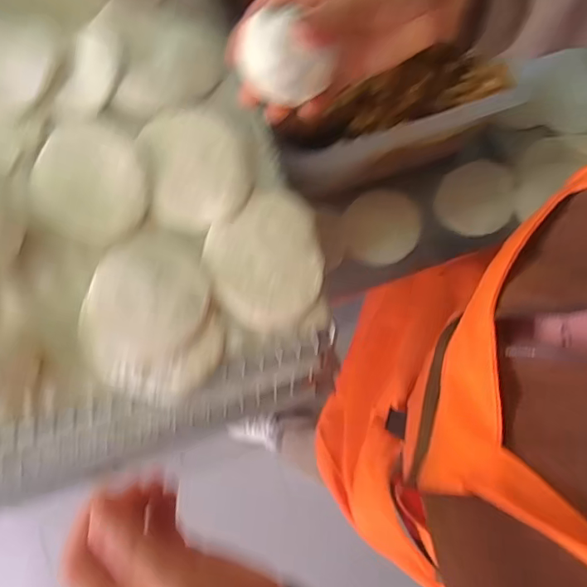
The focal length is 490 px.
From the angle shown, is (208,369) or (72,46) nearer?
(208,369)

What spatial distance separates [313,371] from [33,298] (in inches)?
8.49

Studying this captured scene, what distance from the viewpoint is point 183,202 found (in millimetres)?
375

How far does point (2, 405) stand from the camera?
315mm

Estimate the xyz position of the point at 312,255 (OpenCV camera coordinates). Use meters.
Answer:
(0.014, -0.027, 0.367)

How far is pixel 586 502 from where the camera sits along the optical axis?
0.657 ft

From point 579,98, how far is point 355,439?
1.643 ft

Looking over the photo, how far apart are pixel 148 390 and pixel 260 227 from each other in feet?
0.480

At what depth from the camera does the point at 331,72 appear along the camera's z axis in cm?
30.4

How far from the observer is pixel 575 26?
1.056 ft

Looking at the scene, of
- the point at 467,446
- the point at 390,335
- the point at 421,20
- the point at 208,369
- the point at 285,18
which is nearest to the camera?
the point at 467,446

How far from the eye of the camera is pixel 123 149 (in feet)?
1.260

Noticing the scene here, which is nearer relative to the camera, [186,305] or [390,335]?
[186,305]

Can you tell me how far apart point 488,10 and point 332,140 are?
22.7cm

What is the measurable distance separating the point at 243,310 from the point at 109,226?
123mm

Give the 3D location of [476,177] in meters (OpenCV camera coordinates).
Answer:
(0.206, -0.129, 0.570)

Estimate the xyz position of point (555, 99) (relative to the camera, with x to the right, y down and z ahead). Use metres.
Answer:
(0.307, -0.226, 0.601)

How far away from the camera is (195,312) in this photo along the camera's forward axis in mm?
347

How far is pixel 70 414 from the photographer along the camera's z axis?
34.2cm

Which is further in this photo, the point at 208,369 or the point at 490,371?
the point at 208,369

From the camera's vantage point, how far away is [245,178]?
379 mm

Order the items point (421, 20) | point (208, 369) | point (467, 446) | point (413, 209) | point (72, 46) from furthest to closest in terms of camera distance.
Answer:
point (413, 209), point (72, 46), point (208, 369), point (421, 20), point (467, 446)

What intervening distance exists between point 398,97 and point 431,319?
26.3cm
